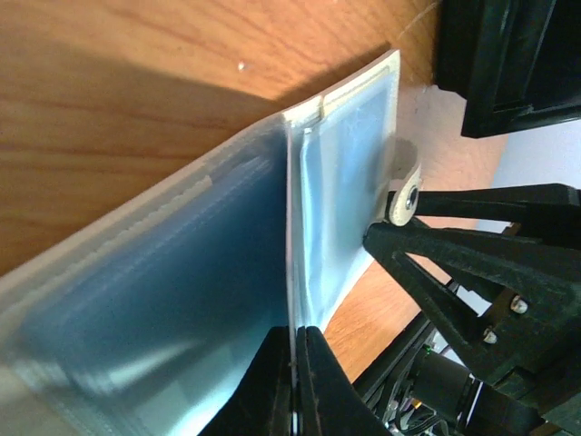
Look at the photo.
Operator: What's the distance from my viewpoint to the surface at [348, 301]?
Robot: around 18.8 centimeters
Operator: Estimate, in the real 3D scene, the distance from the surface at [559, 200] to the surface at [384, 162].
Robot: around 7.4 centimeters
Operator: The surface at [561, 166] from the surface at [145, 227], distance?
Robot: around 72.4 centimeters
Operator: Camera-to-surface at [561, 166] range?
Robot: around 59.4 centimeters
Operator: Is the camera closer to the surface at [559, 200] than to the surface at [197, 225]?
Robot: no
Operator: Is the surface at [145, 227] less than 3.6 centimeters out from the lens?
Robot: no
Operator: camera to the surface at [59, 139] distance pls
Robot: around 5.3 centimeters
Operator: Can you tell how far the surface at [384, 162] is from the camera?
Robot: around 14.9 centimeters
